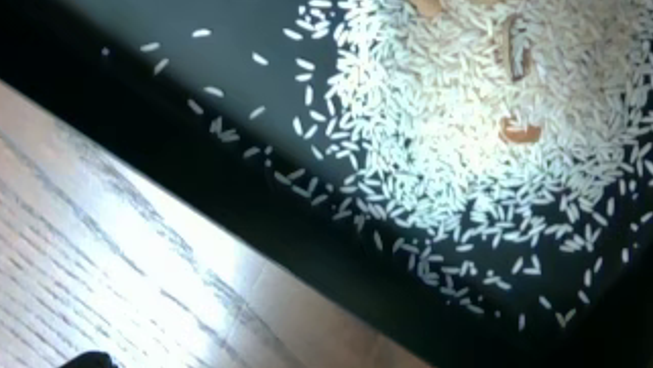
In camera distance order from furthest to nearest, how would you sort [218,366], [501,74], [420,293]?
[218,366], [420,293], [501,74]

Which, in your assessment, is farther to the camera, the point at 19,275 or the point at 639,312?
the point at 19,275

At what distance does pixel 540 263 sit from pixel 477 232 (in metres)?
0.027

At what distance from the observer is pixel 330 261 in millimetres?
226

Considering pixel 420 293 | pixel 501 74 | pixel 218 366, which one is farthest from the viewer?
pixel 218 366

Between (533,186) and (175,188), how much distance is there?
0.403ft

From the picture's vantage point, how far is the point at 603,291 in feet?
0.798

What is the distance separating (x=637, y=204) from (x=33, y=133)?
217mm

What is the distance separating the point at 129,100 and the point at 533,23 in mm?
137

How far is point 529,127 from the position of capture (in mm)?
224

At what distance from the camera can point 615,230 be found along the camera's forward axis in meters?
0.236

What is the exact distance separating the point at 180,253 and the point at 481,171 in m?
0.114

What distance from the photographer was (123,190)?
0.243 m

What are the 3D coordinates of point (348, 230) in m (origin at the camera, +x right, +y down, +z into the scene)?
(0.008, 0.017, 0.240)

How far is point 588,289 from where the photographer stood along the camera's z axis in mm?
244

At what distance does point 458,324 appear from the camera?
0.801 ft

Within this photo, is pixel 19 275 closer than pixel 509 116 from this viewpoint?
No

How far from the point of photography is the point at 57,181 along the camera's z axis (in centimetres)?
24.3

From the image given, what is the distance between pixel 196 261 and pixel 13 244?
0.066 meters

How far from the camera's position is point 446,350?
0.733 feet

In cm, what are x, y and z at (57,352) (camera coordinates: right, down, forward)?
(-10.2, 6.4, 26.5)

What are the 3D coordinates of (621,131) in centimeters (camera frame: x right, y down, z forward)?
(10.4, -1.9, 22.5)

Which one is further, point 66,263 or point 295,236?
point 66,263
